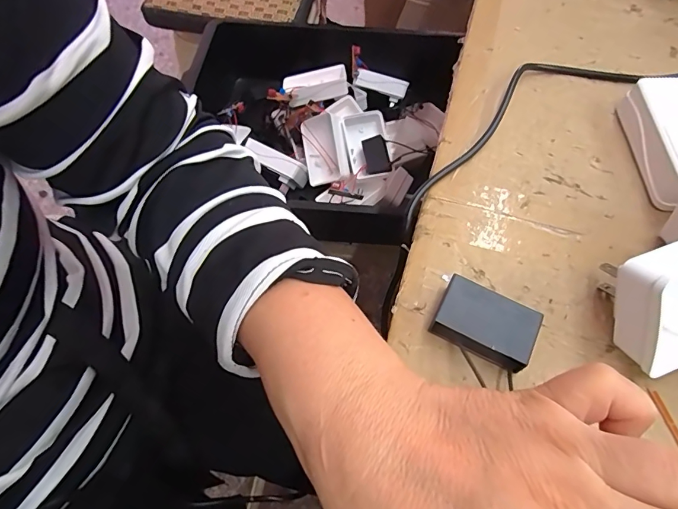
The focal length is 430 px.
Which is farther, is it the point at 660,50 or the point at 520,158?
the point at 660,50

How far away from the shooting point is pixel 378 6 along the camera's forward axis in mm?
1147

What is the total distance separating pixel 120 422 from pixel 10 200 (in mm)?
185

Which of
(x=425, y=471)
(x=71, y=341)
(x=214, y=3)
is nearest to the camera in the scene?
(x=425, y=471)

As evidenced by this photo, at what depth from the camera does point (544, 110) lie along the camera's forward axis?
287 mm

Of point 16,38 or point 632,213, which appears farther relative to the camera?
point 632,213

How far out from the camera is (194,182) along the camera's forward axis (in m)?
0.223

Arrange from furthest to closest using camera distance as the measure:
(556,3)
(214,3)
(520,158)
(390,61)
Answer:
(214,3) > (390,61) > (556,3) > (520,158)

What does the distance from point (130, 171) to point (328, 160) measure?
0.392 metres

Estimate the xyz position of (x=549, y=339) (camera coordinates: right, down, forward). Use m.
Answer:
(0.110, 0.044, 0.218)

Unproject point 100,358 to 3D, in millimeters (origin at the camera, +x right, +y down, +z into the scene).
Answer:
(-168, 74, 318)

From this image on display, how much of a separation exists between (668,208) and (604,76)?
11.6 cm

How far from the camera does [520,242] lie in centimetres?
24.3

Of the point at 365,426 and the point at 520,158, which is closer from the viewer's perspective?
the point at 365,426

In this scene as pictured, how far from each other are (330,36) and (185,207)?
1.824 feet

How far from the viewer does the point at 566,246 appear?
9.46 inches

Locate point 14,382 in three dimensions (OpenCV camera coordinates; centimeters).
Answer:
(-19.9, 7.9, 28.0)

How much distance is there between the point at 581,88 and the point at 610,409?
0.254 m

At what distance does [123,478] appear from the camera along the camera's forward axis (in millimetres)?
346

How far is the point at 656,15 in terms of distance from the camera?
0.337m

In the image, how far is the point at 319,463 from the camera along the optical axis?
14.7 centimetres

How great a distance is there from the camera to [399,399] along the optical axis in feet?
0.499

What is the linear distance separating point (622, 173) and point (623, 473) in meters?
0.210
